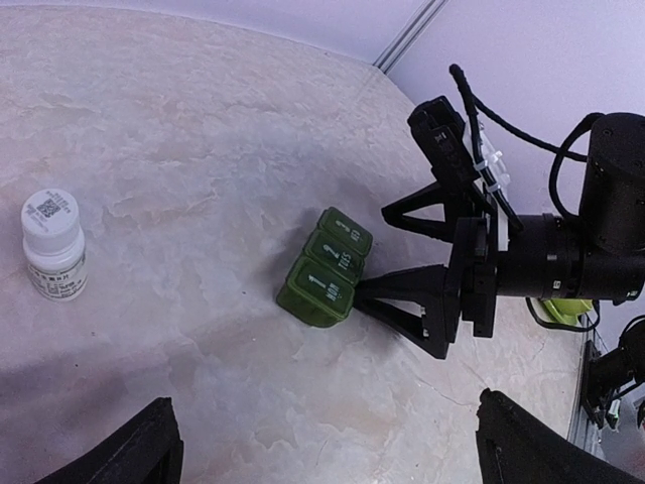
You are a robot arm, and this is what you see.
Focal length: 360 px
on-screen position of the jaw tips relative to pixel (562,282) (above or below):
below
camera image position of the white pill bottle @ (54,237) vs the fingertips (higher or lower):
higher
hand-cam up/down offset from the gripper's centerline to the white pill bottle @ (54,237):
4.1 cm up
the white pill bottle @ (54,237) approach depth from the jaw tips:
3.7 cm
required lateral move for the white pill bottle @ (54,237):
left
